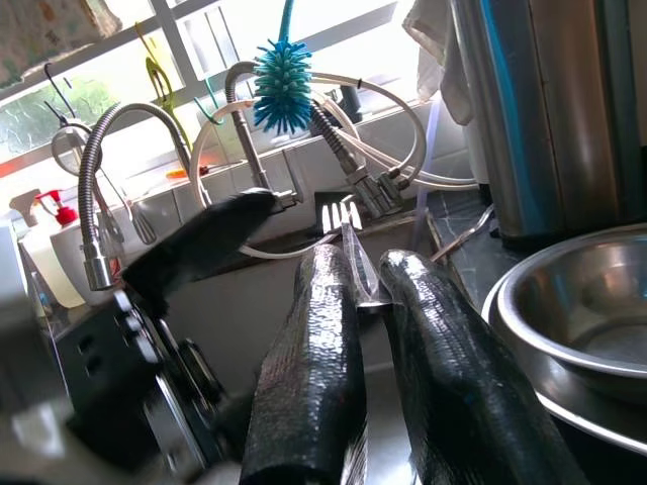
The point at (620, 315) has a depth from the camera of 240 millimetres.
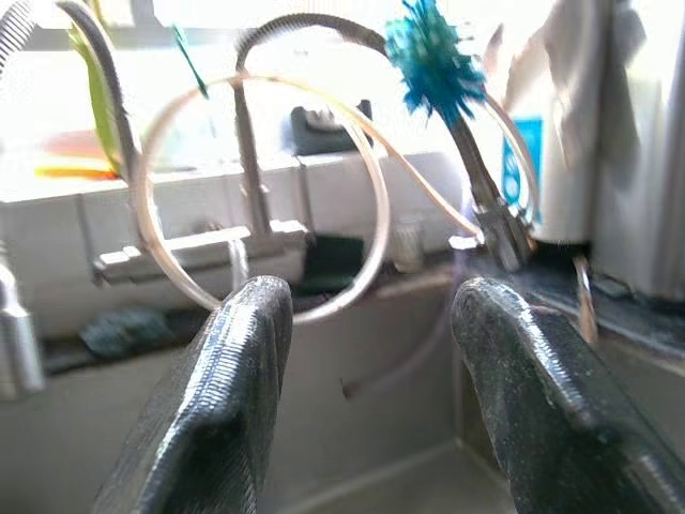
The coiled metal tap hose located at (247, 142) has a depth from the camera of 375 millimetres.
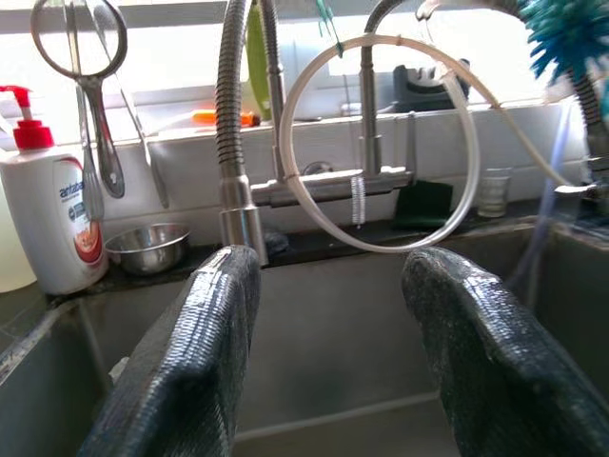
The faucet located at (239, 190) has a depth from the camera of 214 millimetres.
